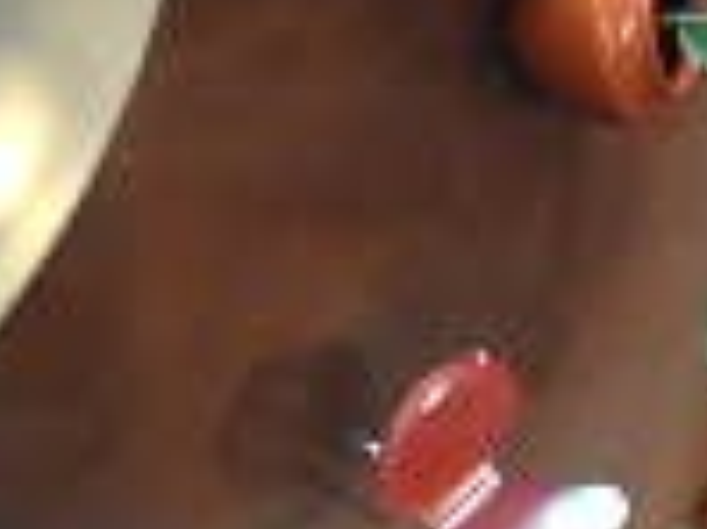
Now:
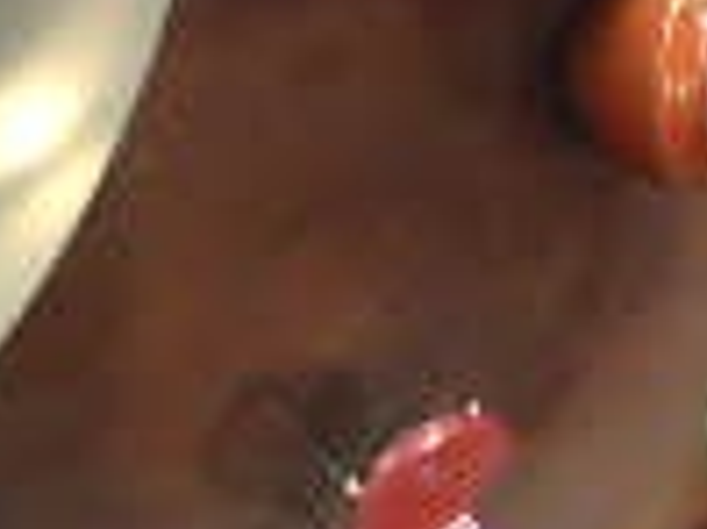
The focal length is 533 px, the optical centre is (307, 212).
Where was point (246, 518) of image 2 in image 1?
[273, 510]
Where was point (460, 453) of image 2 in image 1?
[472, 396]
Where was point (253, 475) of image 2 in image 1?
[273, 464]
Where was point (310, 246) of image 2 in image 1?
[296, 228]
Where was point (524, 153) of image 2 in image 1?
[485, 116]
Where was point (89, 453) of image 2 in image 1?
[110, 463]
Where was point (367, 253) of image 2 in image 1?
[351, 229]
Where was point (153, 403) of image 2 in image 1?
[166, 403]
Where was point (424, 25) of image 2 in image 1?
[373, 5]
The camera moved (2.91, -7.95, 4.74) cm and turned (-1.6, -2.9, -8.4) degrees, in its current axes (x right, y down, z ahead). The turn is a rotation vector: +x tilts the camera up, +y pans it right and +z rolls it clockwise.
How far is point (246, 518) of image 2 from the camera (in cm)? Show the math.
Match in image 1: (273, 510)
Lens distortion: too large to triangulate
Depth by eye ≈ 144.9 cm
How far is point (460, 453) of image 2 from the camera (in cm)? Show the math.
Match in image 1: (472, 396)
Lens distortion: too large to triangulate
Depth by eye ≈ 113.3 cm
